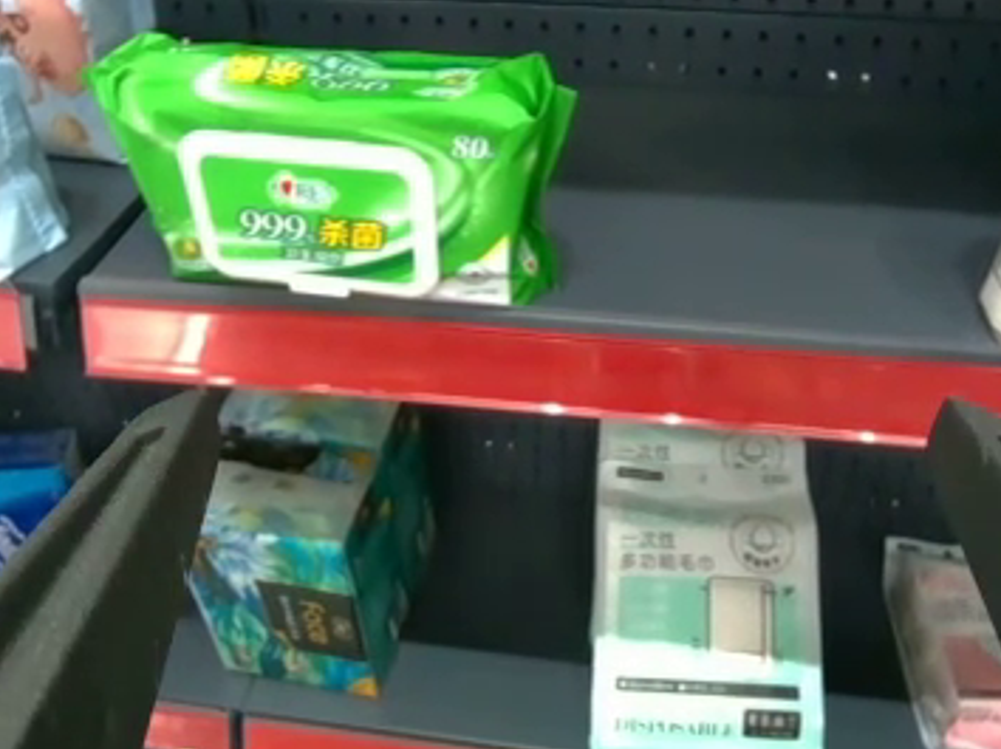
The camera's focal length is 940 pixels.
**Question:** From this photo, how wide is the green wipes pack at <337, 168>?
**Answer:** About 0.103 m.

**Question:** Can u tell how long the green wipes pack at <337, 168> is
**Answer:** About 0.181 m.

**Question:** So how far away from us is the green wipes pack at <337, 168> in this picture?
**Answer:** About 0.391 m.

